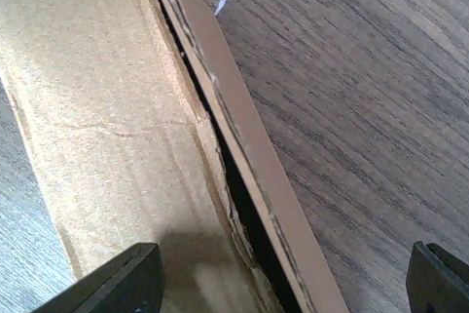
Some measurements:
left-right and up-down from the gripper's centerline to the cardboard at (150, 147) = Left by 35 mm / up by 26 mm
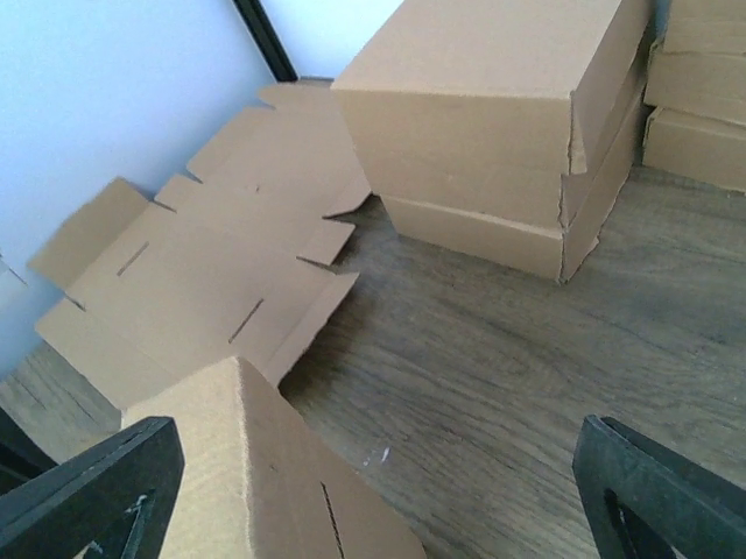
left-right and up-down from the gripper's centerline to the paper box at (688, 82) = Right by 258 mm / up by 62 mm
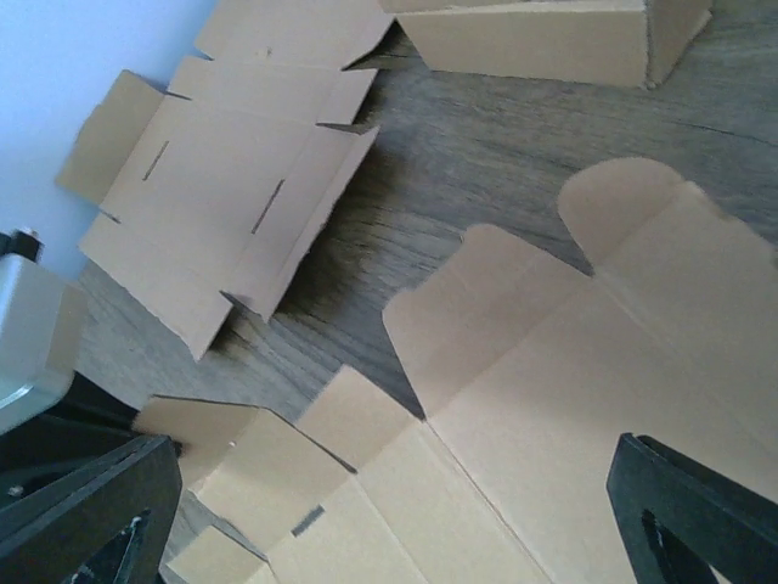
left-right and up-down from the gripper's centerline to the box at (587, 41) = Right by 116 mm / up by 88 mm
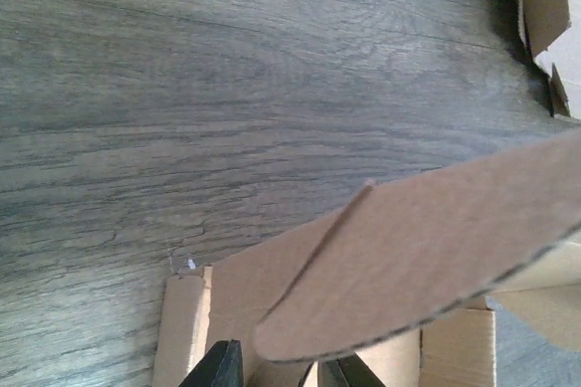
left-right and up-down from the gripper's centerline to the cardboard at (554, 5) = Right by 237 mm / up by 100 mm
